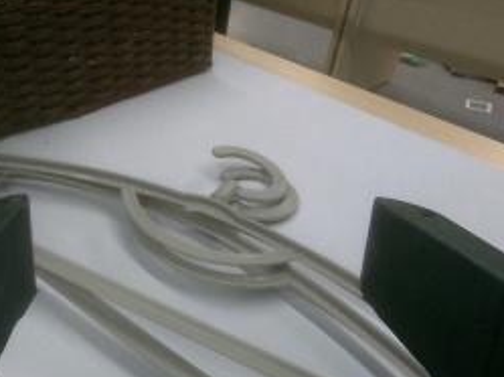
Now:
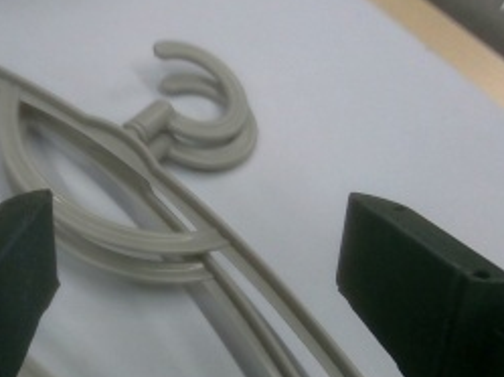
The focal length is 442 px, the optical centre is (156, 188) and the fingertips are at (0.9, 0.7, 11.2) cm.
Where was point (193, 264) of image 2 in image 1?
[279, 273]
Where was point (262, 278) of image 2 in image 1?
[332, 272]
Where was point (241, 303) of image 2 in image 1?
[326, 294]
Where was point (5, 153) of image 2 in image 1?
[137, 220]
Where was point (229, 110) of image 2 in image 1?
[274, 183]
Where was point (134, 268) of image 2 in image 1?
[237, 279]
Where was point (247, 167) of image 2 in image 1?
[296, 218]
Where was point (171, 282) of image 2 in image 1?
[267, 287]
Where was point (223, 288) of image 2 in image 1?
[308, 287]
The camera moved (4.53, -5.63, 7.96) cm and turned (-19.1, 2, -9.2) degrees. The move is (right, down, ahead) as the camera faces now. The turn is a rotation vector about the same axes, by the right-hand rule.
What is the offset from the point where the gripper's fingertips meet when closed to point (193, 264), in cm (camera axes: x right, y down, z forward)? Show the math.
Match in image 1: (279, 273)
Lens distortion: small
With the camera's turn undone = (279, 273) rotated by (19.1, -2, 9.2) degrees = (258, 142)
Shift in y = 142 - 264 = -122 px
Pixels from centre = 142 - 188 = -46 px
Depth = (focal length * move down - pixels from centre * move ahead) / shift = (442 * (-5.63) - (-46) * 7.96) / (-122) = (-2488.46 - (-366.16)) / (-122) = -2122.3 / (-122) = 17.4 cm
Right of the camera = (x - centre x) * depth / focal length = (193 - 156) * 17.4 / 442 = 1.5 cm
Down from the camera = (y - centre y) * depth / focal length = (264 - 188) * 17.4 / 442 = 3.0 cm
Offset = (right, down, depth) - fingertips = (1.5, 3.0, 17.4) - (0.9, 0.7, 11.2) = (0.6, 2.3, 6.2) cm
Would the fingertips close on that exact spot? no
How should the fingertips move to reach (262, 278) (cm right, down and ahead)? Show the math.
Match in image 1: (332, 272)
Lens distortion: small
With the camera's turn undone = (332, 272) rotated by (19.1, -2, 9.2) degrees = (308, 149)
Shift in y = 149 - 278 = -129 px
Pixels from centre = 149 - 188 = -39 px
Depth = (focal length * move down - pixels from centre * move ahead) / shift = (442 * (-5.63) - (-39) * 7.96) / (-129) = (-2488.46 - (-310.44)) / (-129) = -2178.02 / (-129) = 16.9 cm
Right of the camera = (x - centre x) * depth / focal length = (262 - 156) * 16.9 / 442 = 4.1 cm
Down from the camera = (y - centre y) * depth / focal length = (278 - 188) * 16.9 / 442 = 3.4 cm
Offset = (right, down, depth) - fingertips = (4.1, 3.4, 16.9) - (0.9, 0.7, 11.2) = (3.2, 2.7, 5.7) cm
Would the fingertips close on that exact spot? no
